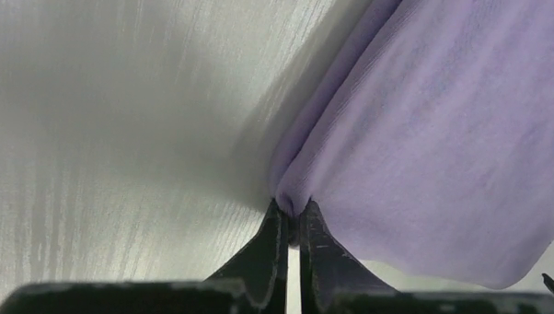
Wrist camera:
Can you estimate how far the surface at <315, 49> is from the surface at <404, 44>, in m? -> 0.034 m
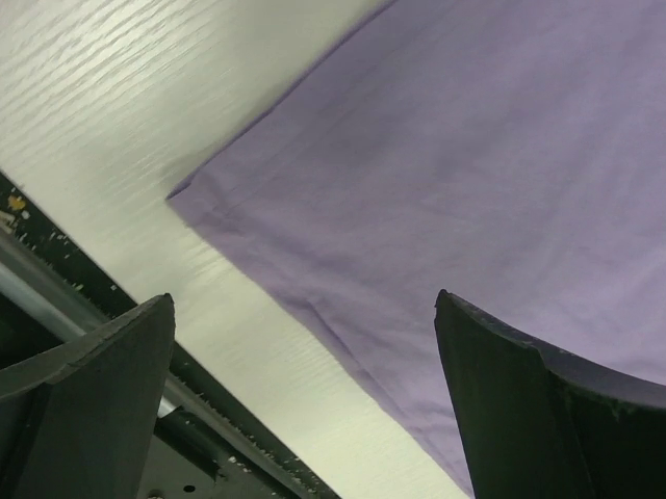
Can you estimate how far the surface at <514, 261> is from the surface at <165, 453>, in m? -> 0.201 m
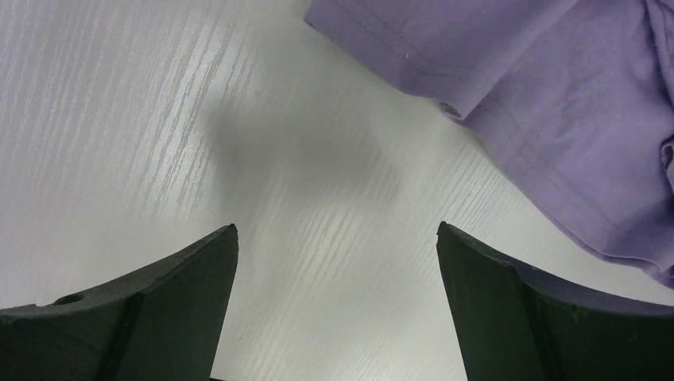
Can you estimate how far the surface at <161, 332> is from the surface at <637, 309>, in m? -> 0.100 m
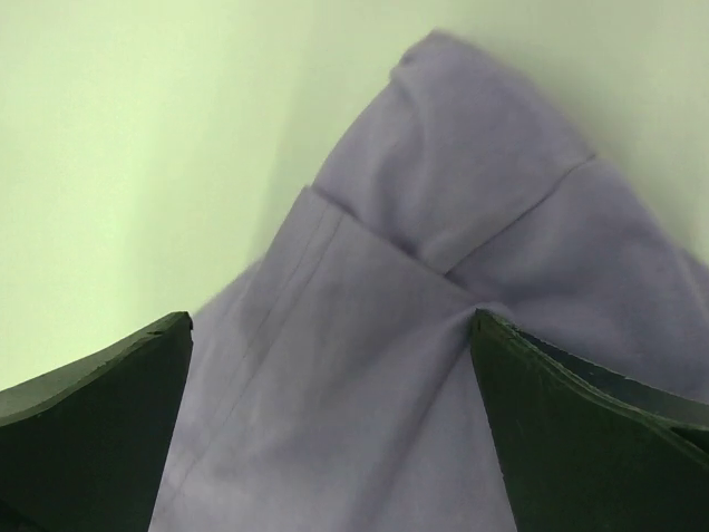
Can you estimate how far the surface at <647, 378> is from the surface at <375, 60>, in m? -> 0.138 m
